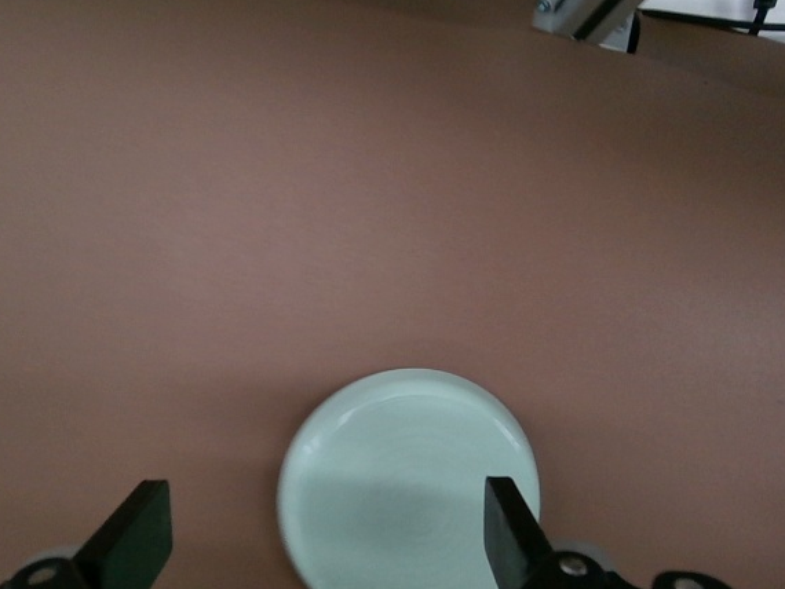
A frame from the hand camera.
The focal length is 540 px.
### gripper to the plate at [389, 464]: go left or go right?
right

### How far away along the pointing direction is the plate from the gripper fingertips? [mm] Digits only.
187

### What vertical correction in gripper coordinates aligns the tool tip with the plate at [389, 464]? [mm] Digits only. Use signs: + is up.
-72

